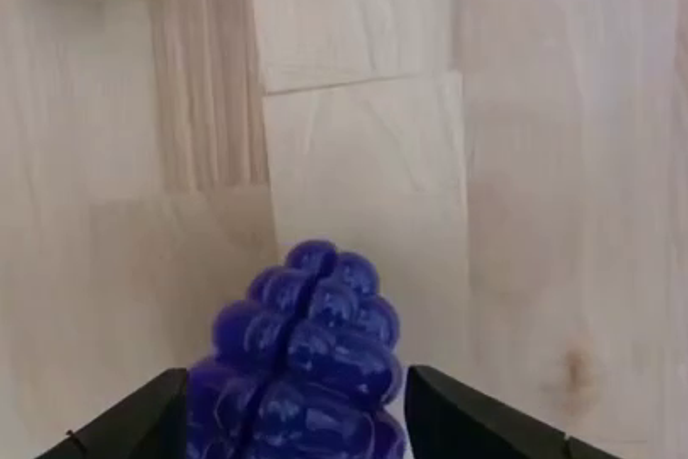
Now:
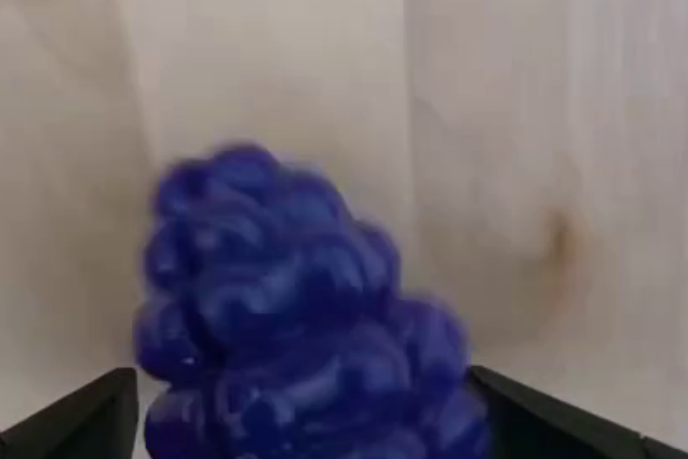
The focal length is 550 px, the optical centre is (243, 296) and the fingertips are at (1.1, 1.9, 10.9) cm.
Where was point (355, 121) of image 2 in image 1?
[433, 284]
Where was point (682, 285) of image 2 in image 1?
[665, 409]
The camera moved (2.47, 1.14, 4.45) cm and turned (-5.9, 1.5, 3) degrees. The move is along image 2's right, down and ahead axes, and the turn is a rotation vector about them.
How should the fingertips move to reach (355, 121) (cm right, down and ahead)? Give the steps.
Same point in image 1: (433, 284)
Lens distortion: small
Without the rotation = (433, 284) rotated by (5.9, -1.5, -3) degrees = (416, 218)
Disparity in y = 218 − 121 = 97 px
Pixels from centre = 218 − 296 = -78 px
Depth = (focal length × move down − pixels from centre × move ahead) ÷ disparity = (550 × 1.14 − (-78) × 4.45) ÷ 97 = (627 − (-347.1)) ÷ 97 = 974.1 ÷ 97 = 10.0 cm
Right of the camera = (x − centre x) × depth ÷ focal length = (355 − 243) × 10.0 ÷ 550 = 2.0 cm
Down from the camera = (y − centre y) × depth ÷ focal length = (121 − 296) × 10.0 ÷ 550 = -3.2 cm
Offset = (right, down, depth) − fingertips = (2.0, -3.2, 10.0) − (1.1, 1.9, 10.9) = (0.9, -5.1, -0.9) cm
Between the fingers? no
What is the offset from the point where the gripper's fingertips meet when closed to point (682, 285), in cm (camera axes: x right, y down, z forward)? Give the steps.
Same point in image 1: (665, 409)
Lens distortion: small
Without the rotation = (665, 409) rotated by (5.9, -1.5, -3) degrees = (641, 328)
Disparity in y = 328 − 285 = 43 px
Pixels from centre = 328 − 296 = 32 px
Depth = (focal length × move down − pixels from centre × move ahead) ÷ disparity = (550 × 1.14 − 32 × 4.45) ÷ 43 = (627 − 142.4) ÷ 43 = 484.6 ÷ 43 = 11.3 cm
Right of the camera = (x − centre x) × depth ÷ focal length = (682 − 243) × 11.3 ÷ 550 = 9.0 cm
Down from the camera = (y − centre y) × depth ÷ focal length = (285 − 296) × 11.3 ÷ 550 = -0.2 cm
Offset = (right, down, depth) − fingertips = (9.0, -0.2, 11.3) − (1.1, 1.9, 10.9) = (7.9, -2.1, 0.4) cm
Between the fingers? no
